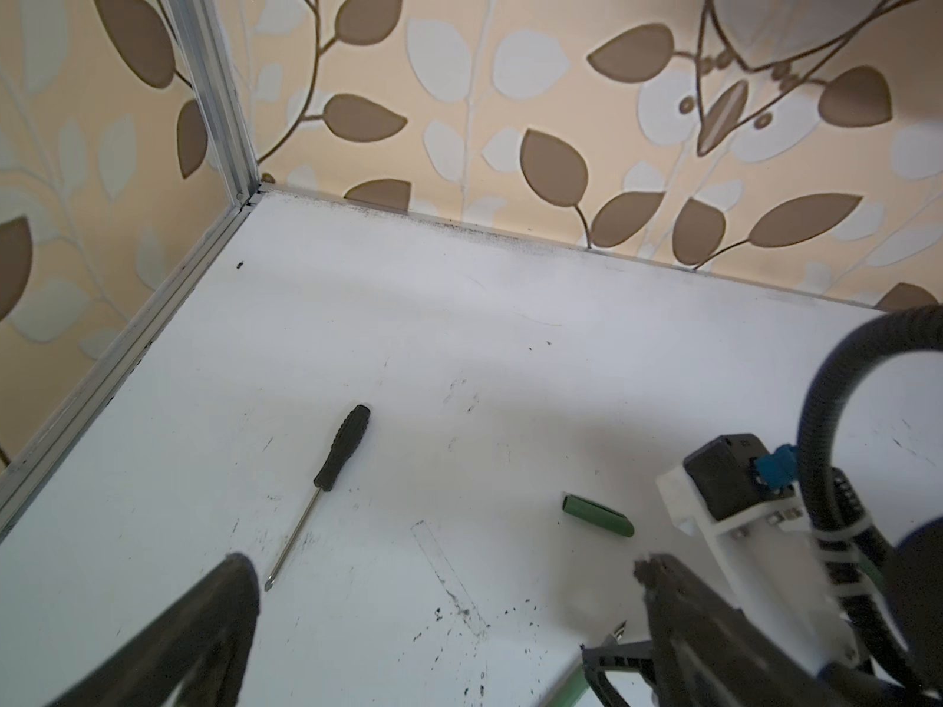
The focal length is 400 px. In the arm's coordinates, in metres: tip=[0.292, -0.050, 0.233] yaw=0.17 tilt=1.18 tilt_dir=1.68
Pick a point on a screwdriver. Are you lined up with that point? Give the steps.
Screwdriver: at (349, 435)
Where the gripper would land if lowered vertically: (397, 668)
Offset right in the picture ~ -0.054 m
Offset up in the picture ~ 0.148 m
Picture right, in the arm's axes = (cos(yaw), sin(yaw)) = (cos(0.17), sin(0.17)) = (0.986, 0.169)
Picture up, in the arm's axes = (-sin(yaw), cos(yaw)) = (-0.169, 0.986)
Move = offset right * picture right + offset up * picture up = -0.054 * (0.986, 0.169) + 0.148 * (-0.169, 0.986) = (-0.078, 0.137) m
New position = tip + move = (0.292, -0.050) + (-0.078, 0.137) = (0.214, 0.087) m
Length of the move = sqrt((-0.078)**2 + 0.137**2) = 0.158 m
Lined up (within 0.02 m)? 0.158 >= 0.02, so no
